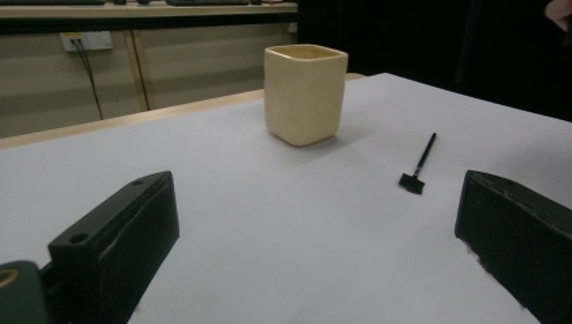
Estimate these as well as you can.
The cream square cup: how wide, in metres?
=> About 0.098 metres
What depth would a depth sensor at the camera report for the cream square cup, in metres?
=> About 0.316 metres
